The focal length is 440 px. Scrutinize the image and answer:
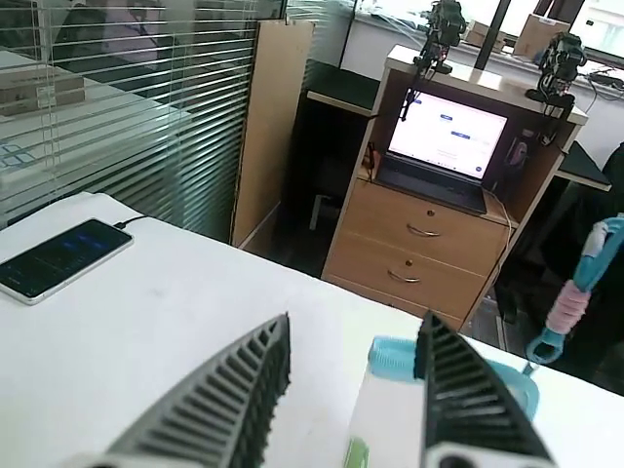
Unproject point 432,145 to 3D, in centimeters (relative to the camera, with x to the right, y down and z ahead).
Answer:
(41.9, -26.3, 142.4)

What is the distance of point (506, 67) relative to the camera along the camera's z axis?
1723 millimetres

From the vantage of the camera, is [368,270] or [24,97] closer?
[24,97]

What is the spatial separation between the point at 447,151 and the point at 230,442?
1.44 m

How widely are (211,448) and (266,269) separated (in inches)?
19.32

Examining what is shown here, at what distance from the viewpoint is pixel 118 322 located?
0.46 m

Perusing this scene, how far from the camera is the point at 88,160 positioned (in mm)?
693

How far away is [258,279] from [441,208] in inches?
33.82

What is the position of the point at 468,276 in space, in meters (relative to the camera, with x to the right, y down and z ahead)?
(0.509, 0.148, 1.357)

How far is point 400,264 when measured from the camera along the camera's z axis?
4.637ft

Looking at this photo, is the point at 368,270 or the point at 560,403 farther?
the point at 368,270

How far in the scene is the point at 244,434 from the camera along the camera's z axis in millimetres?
94

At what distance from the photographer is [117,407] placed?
394 millimetres

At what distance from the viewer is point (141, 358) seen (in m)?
0.44

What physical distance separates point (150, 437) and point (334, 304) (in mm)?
482

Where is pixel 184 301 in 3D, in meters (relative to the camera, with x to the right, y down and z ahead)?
(-0.132, 0.084, 0.504)

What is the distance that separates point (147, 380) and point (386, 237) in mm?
1047

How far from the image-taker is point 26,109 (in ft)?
1.89

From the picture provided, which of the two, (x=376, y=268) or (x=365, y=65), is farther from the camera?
(x=365, y=65)

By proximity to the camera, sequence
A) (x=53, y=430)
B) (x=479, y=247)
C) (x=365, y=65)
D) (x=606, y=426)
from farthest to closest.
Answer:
(x=365, y=65) > (x=479, y=247) > (x=606, y=426) > (x=53, y=430)

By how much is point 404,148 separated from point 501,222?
38.9 centimetres

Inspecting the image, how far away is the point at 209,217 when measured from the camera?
1145 millimetres

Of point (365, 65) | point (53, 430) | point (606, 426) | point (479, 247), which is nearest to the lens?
point (53, 430)
